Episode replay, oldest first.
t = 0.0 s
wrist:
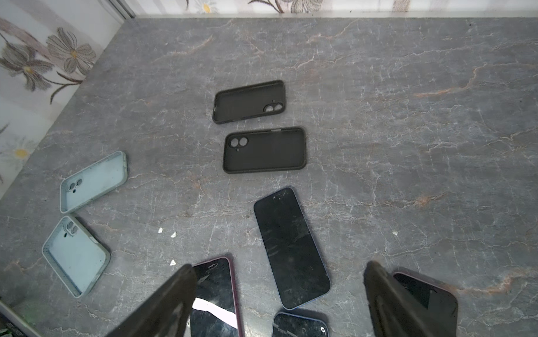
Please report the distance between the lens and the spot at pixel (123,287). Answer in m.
0.346 m
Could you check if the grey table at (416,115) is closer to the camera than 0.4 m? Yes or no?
yes
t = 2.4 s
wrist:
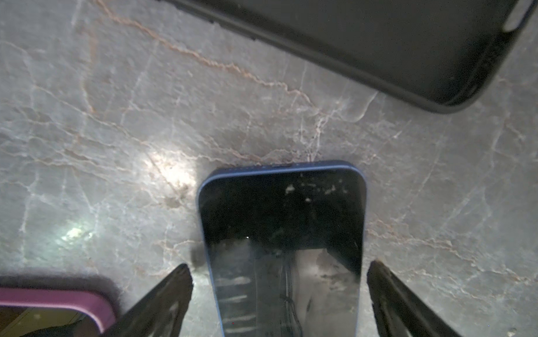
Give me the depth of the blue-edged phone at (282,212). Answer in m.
0.084 m
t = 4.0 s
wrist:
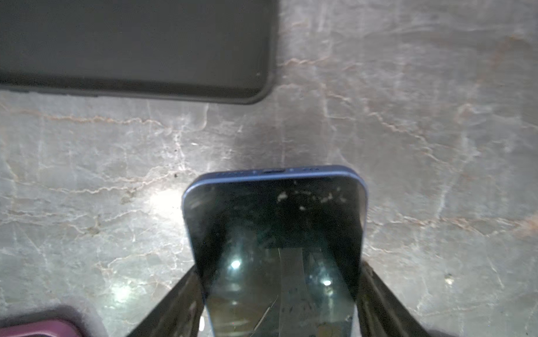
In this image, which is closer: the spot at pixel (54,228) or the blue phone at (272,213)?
the blue phone at (272,213)
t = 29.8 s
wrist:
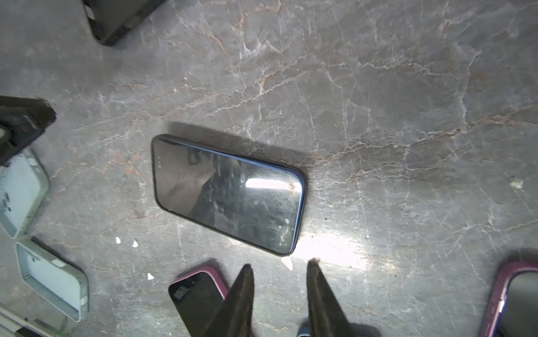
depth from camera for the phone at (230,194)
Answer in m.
0.176 m
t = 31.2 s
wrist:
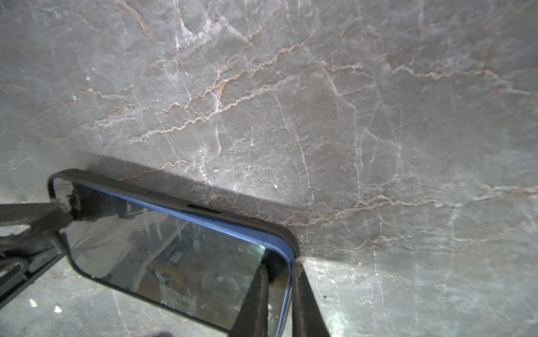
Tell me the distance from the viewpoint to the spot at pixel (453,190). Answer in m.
0.079 m
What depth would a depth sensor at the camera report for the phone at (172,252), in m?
0.117 m
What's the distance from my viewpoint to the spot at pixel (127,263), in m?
0.131 m
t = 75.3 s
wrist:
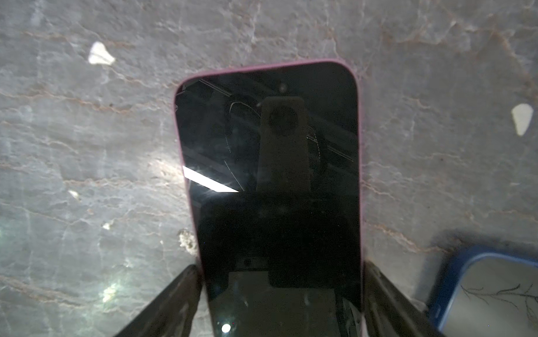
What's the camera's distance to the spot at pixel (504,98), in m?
0.078 m
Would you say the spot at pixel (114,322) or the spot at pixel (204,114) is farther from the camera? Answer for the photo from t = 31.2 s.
the spot at pixel (114,322)
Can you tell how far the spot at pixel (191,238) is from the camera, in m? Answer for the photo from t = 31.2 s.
0.111 m
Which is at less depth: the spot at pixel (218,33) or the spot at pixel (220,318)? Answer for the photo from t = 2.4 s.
the spot at pixel (218,33)
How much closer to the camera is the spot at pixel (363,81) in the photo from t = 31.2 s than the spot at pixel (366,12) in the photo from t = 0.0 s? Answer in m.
0.348 m
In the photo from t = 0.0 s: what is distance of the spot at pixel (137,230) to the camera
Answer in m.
0.376 m
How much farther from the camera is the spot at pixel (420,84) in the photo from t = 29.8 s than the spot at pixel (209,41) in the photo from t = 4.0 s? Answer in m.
0.032 m
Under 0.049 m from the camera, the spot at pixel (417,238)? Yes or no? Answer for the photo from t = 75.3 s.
no
